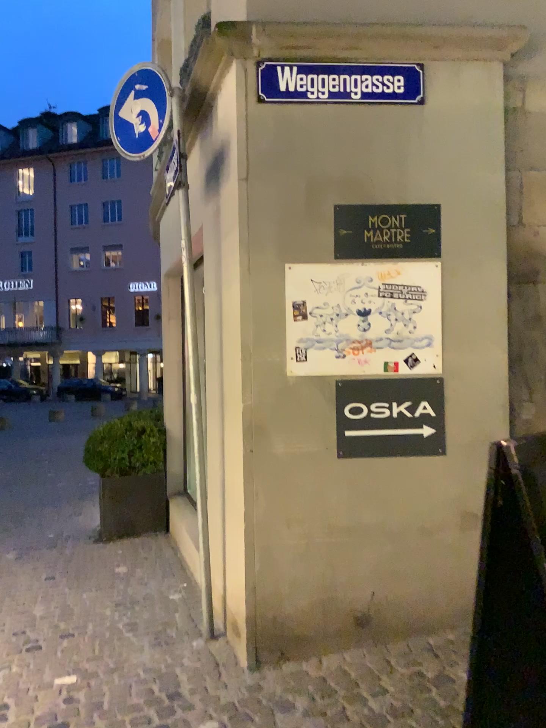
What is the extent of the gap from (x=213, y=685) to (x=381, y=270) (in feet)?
7.04

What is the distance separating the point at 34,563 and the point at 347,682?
308 centimetres

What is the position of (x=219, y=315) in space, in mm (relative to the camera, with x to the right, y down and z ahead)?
(-269, -206, 3070)

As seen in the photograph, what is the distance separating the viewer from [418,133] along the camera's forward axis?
10.1ft

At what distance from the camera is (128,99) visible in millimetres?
3543

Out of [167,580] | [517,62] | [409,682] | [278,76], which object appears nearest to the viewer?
[409,682]

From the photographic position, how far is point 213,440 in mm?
3227

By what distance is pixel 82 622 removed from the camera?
3771 mm

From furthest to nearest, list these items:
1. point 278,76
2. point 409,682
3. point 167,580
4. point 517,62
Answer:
point 167,580 → point 517,62 → point 278,76 → point 409,682

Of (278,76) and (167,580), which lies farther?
(167,580)

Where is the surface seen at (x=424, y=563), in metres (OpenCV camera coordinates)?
(0.77, 1.06, 3.08)

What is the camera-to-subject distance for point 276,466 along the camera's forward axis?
3.03 meters

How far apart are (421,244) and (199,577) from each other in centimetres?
227

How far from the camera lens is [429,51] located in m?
3.05

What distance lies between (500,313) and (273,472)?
143 centimetres

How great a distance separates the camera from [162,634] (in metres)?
3.51

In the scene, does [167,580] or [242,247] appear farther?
[167,580]

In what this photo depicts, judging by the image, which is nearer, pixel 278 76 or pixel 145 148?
pixel 278 76

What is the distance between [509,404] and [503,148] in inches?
53.2

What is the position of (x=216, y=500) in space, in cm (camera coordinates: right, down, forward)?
(-30, 77, 323)

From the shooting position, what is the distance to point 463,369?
10.1 ft

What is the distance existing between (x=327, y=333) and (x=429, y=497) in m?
0.99

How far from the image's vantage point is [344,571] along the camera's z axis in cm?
304
